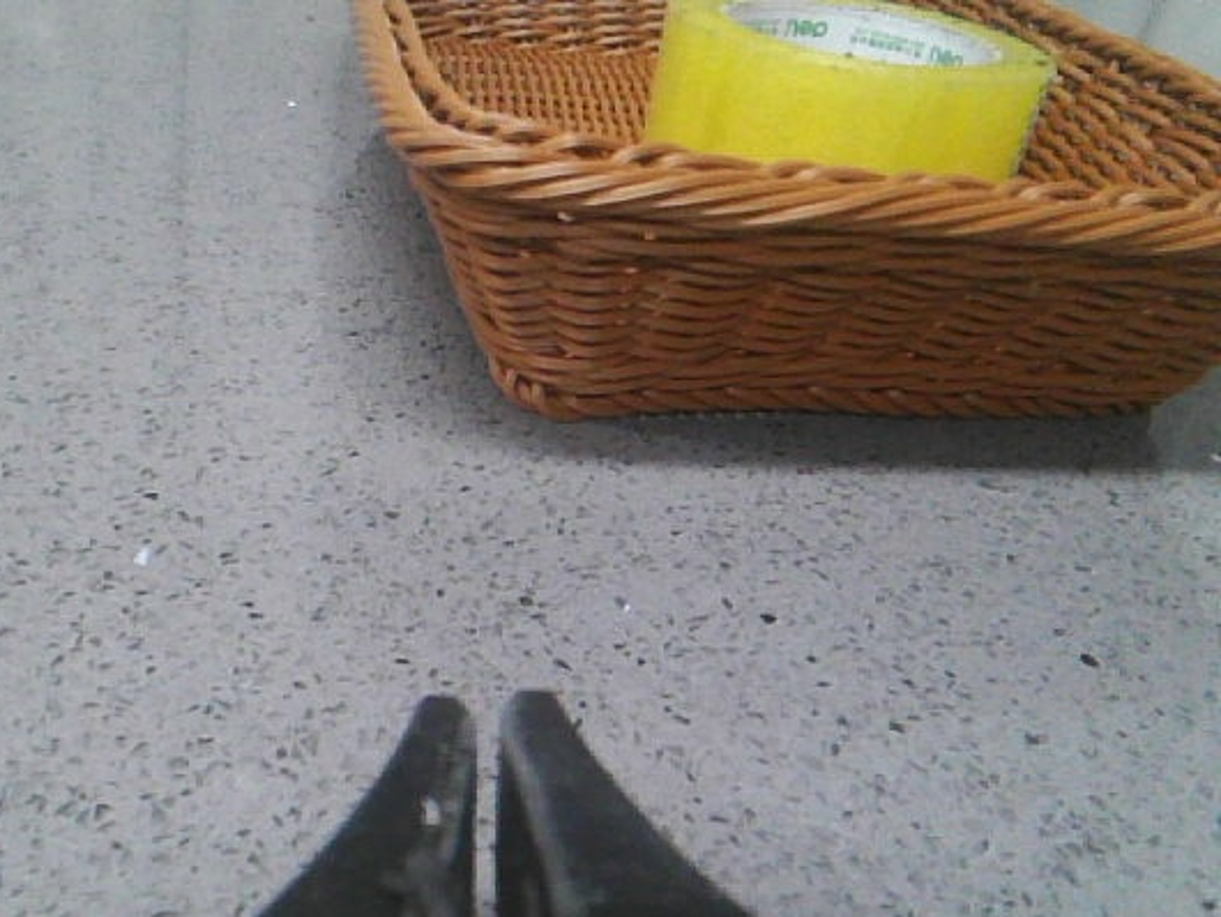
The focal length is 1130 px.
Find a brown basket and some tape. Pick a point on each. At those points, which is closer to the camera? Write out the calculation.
Brown basket: at (634, 277), depth ≈ 21.5 cm
Tape: at (839, 81), depth ≈ 28.5 cm
Compare the depths: 21.5 < 28.5
Closer to the camera: brown basket
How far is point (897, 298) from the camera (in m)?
0.229
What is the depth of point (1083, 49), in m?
0.359
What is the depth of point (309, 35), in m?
0.487
